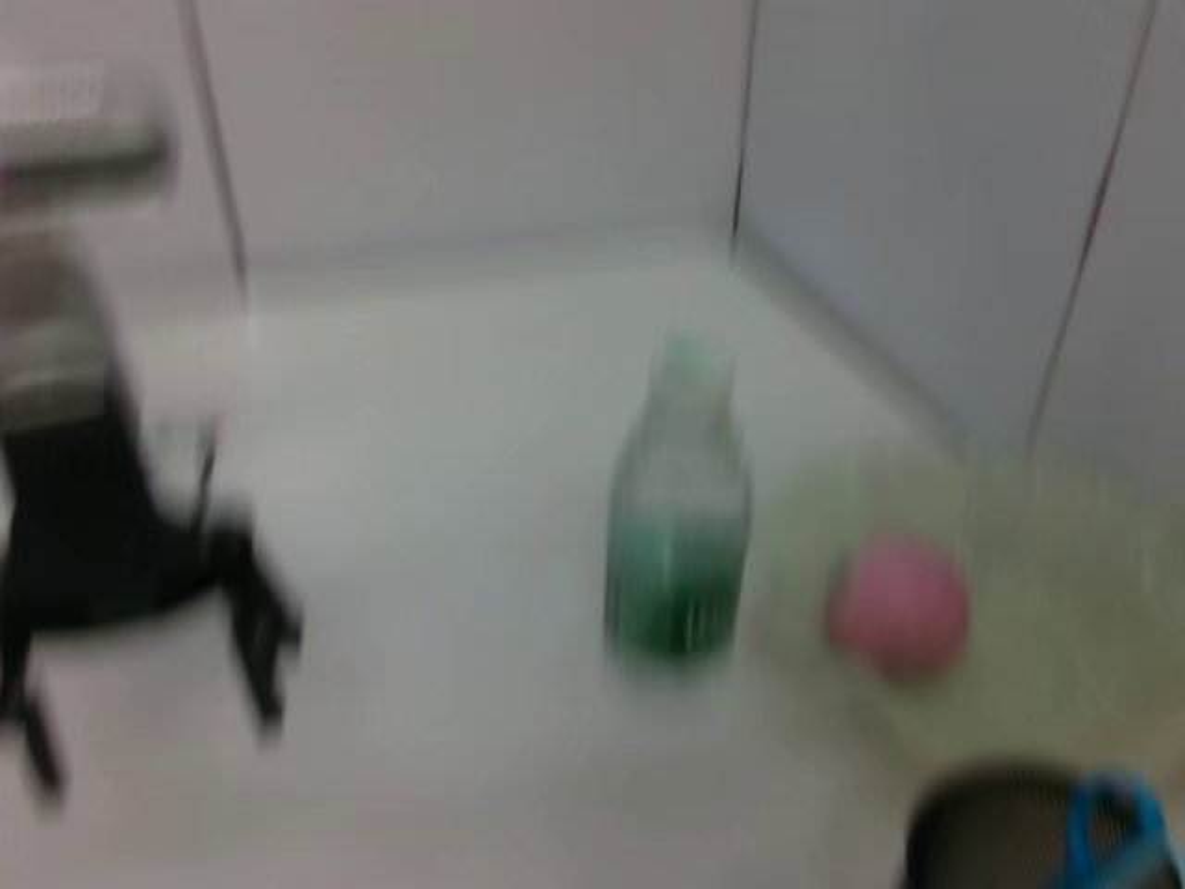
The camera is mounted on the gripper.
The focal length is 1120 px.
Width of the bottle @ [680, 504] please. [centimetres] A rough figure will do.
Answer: 6 cm.
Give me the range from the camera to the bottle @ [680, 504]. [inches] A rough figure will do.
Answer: 18 in.
